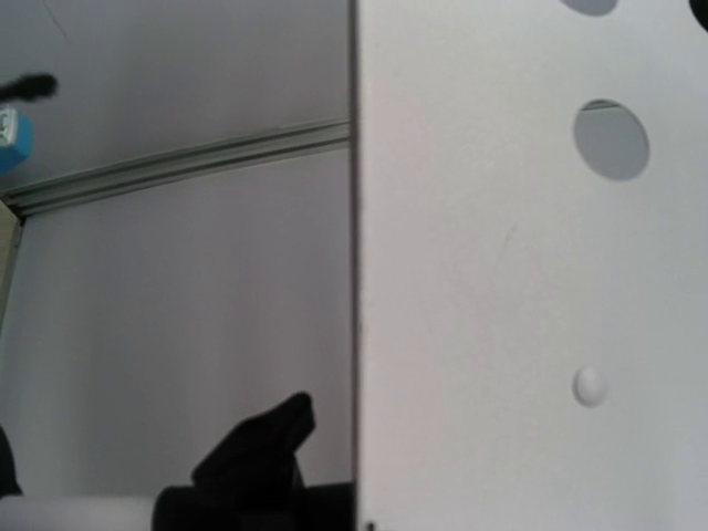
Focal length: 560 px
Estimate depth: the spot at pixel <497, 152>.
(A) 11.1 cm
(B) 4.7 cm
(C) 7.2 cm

A

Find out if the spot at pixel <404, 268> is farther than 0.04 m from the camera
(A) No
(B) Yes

B

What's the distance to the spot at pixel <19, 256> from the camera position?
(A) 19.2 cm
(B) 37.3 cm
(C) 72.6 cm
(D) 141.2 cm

C

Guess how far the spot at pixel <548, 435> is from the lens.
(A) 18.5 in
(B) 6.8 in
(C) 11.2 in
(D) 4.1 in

D

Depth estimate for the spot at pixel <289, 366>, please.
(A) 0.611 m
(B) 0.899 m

A

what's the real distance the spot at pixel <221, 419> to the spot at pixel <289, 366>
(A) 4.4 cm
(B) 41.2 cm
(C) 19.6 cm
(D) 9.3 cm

D

